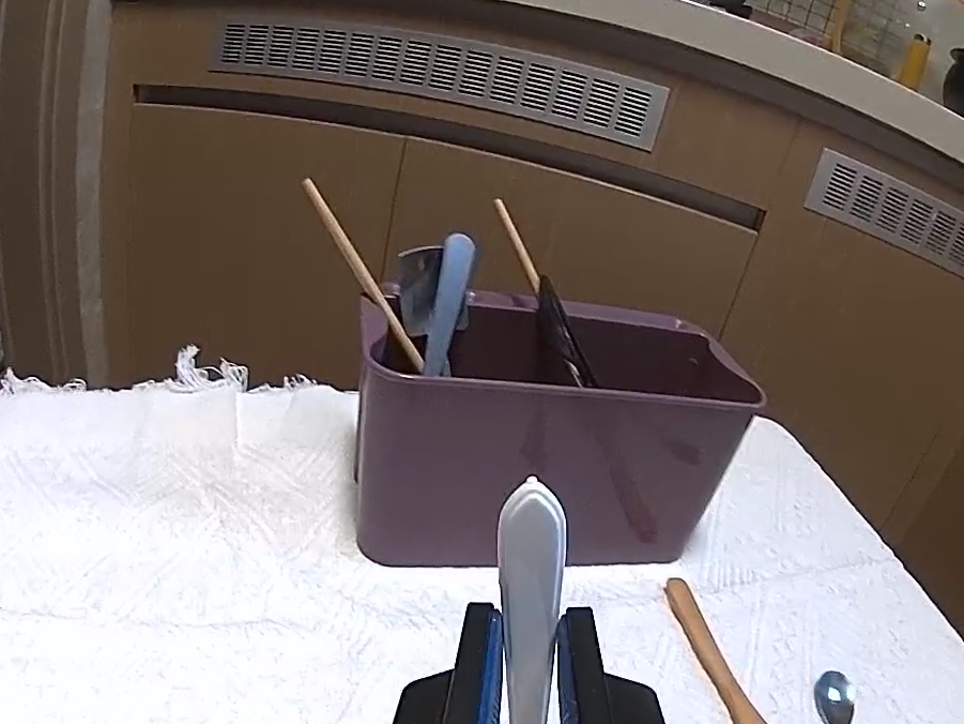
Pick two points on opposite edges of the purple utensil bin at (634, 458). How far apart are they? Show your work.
Actual size ≈ 17.9 cm
Opposite edges: (357, 429), (745, 429)
Apparent size = 745 - 357 = 388 px
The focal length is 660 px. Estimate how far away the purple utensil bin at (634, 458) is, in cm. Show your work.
Distance = focal length × actual size / apparent size = 660 × 17.9 / 388 = 30.4 cm
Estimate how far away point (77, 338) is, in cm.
87.8
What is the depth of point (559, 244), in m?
0.782
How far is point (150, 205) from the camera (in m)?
0.819
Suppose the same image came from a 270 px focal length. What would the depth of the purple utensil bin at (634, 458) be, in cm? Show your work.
Distance = focal length × actual size / apparent size = 270 × 17.9 / 388 = 12.5 cm
